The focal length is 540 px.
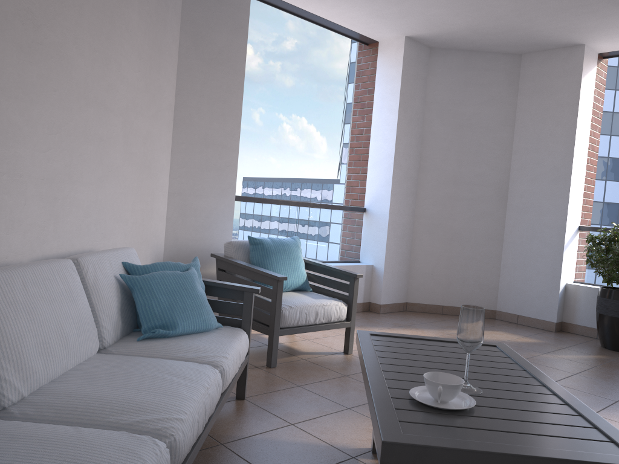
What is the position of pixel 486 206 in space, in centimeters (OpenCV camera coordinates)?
(194, -28, 588)

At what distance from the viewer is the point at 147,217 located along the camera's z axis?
3.49 m

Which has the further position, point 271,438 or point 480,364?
point 271,438

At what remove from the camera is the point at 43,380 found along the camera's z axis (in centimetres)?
169

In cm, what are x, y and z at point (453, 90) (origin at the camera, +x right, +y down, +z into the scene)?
(157, -155, 585)

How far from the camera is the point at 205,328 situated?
8.23 feet

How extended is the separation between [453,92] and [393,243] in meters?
1.79

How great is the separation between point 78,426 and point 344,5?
4.37m

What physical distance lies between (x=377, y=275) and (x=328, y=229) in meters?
0.73

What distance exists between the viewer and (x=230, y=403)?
2766 millimetres

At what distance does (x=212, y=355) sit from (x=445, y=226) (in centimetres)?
419

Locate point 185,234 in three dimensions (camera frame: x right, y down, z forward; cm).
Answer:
(-93, 2, 400)

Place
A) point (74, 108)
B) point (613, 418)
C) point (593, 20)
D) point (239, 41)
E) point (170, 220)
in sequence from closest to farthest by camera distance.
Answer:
point (74, 108) < point (613, 418) < point (170, 220) < point (239, 41) < point (593, 20)

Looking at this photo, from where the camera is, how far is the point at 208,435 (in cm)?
237

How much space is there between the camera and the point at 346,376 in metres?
3.40

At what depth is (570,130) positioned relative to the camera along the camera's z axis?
5.40 meters

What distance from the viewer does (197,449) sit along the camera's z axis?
5.73 feet

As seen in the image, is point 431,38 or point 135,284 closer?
point 135,284

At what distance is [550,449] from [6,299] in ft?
5.22

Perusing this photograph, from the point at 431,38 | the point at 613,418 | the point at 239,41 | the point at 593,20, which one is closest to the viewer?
the point at 613,418

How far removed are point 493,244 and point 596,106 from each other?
5.89 ft

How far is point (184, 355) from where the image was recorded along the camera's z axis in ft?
7.20
